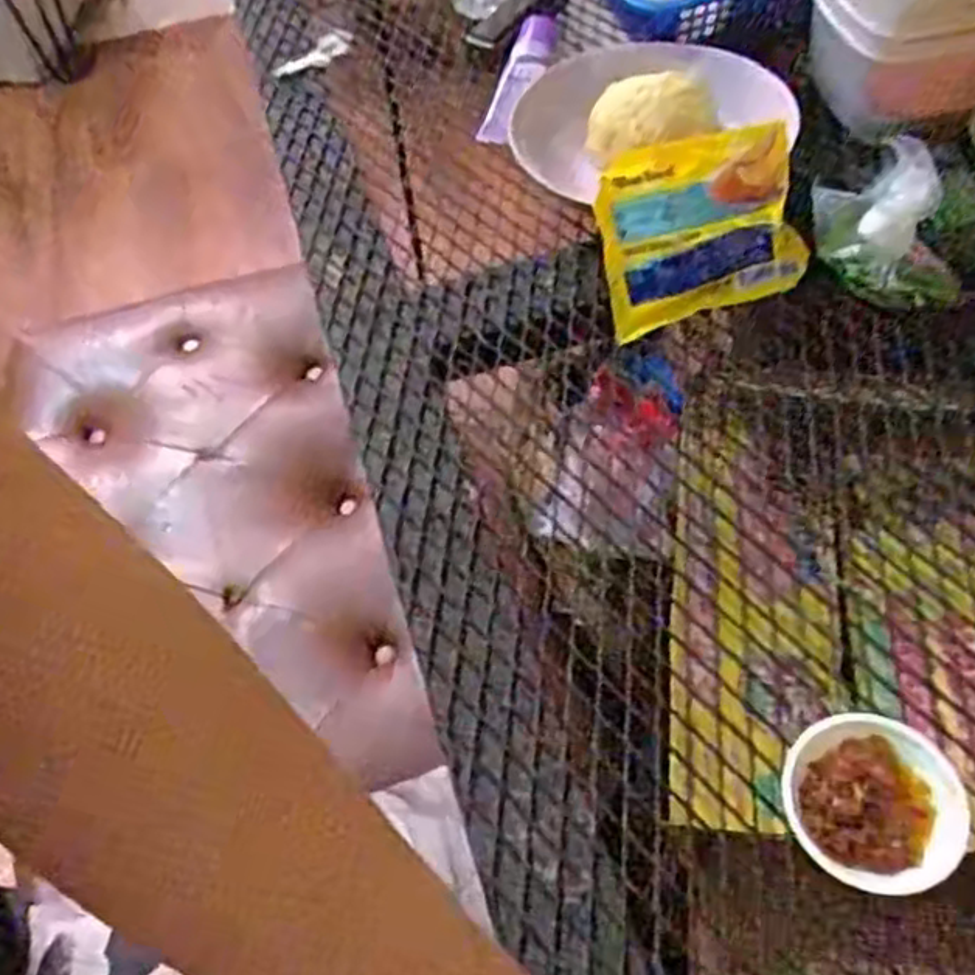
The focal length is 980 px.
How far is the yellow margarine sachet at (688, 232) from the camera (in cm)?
62.5
